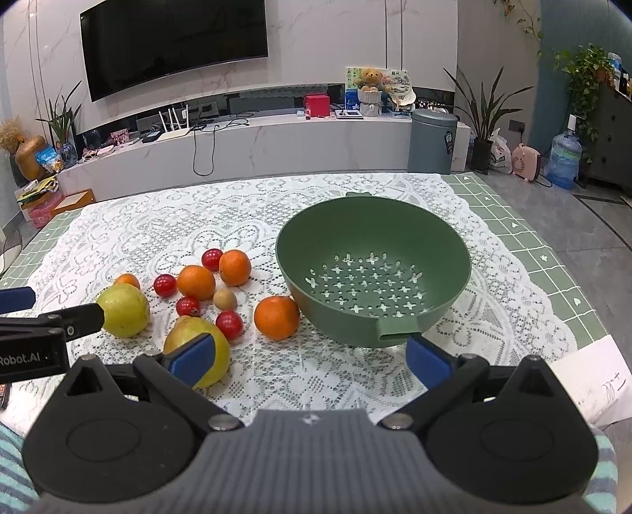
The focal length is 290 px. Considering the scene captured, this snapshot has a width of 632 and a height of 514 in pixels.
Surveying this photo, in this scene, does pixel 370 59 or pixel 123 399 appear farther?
pixel 370 59

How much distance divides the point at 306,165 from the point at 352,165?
26.3 centimetres

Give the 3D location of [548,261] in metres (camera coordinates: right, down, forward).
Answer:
(0.384, -0.008, 0.368)

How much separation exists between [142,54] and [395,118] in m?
1.575

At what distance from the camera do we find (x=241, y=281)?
0.352 metres

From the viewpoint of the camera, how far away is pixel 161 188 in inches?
64.15

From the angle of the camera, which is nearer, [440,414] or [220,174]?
[440,414]

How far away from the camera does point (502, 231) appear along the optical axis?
0.434 metres

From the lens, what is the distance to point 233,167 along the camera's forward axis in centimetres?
159.1

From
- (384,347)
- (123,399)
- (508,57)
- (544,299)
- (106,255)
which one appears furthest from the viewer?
(508,57)

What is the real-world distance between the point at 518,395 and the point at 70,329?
199 millimetres

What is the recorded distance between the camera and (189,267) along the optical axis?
0.328 metres

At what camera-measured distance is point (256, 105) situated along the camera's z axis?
164.4 cm

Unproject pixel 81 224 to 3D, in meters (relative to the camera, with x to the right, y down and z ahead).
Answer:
(-0.547, -0.100, 0.543)

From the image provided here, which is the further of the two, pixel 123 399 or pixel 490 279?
pixel 490 279

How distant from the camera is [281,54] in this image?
139.9 centimetres

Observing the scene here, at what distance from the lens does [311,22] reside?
1.272 meters

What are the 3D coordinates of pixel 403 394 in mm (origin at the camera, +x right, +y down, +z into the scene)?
(84, 116, 243)

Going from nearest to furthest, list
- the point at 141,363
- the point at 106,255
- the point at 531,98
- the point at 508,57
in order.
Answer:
the point at 141,363 < the point at 106,255 < the point at 508,57 < the point at 531,98

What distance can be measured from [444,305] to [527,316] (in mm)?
188

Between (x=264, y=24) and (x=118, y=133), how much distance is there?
47.92 inches

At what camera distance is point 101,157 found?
146.1 cm

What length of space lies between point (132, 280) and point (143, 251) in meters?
0.120
